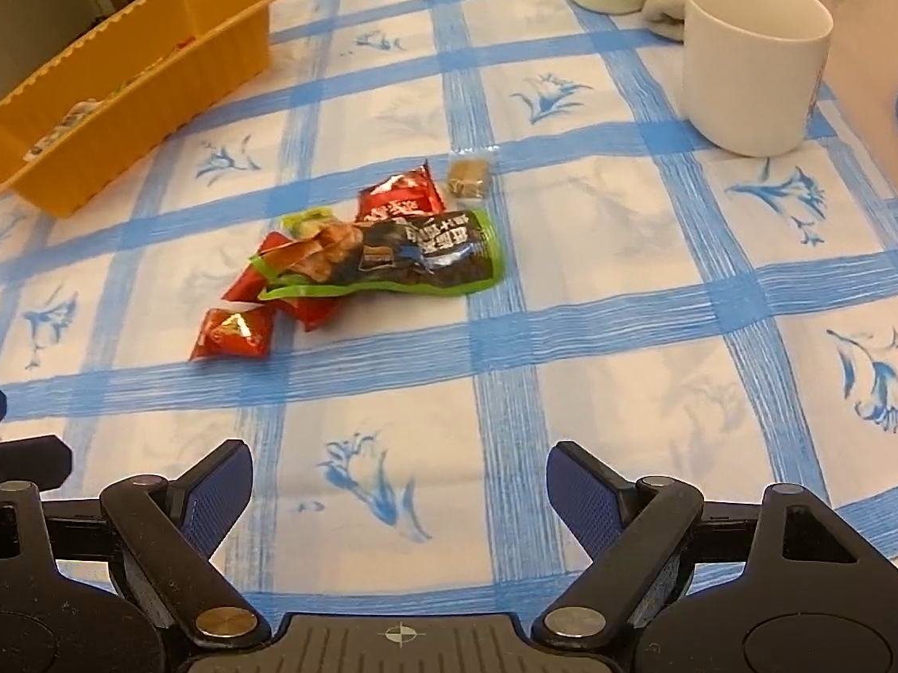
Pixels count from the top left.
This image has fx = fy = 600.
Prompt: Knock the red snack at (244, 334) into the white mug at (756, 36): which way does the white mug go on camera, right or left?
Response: right

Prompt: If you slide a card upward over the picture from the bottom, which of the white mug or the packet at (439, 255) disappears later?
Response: the white mug

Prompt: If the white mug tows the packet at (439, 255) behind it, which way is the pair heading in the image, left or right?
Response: right

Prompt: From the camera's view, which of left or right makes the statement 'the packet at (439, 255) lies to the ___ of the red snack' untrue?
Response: left

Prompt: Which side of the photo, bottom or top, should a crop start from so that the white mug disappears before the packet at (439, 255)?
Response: top

